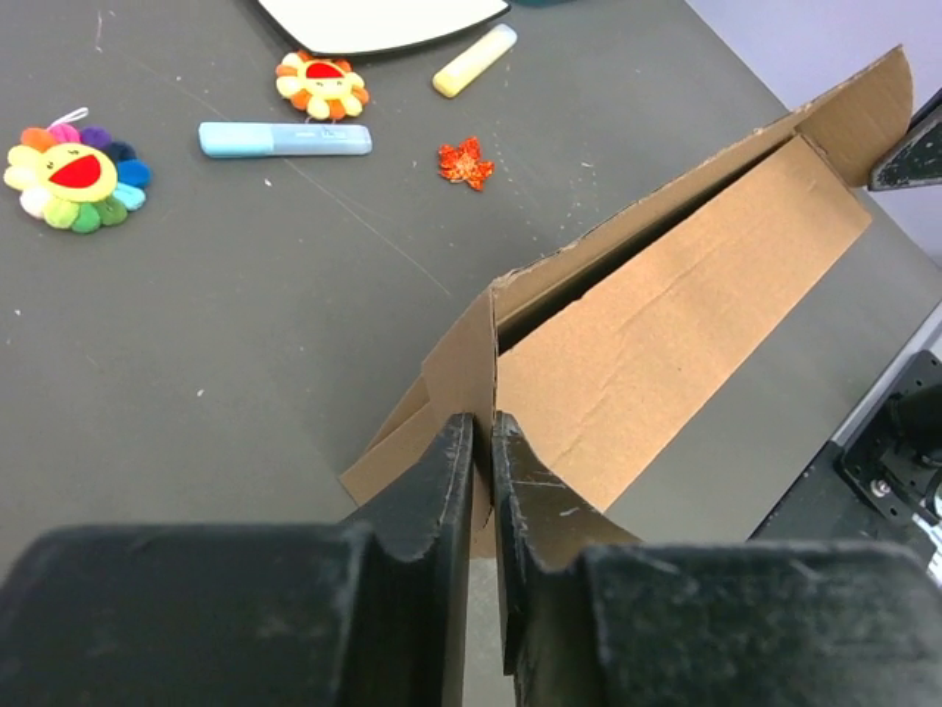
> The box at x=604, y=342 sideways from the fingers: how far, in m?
Right 0.042 m.
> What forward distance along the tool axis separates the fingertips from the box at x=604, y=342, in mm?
51 mm.
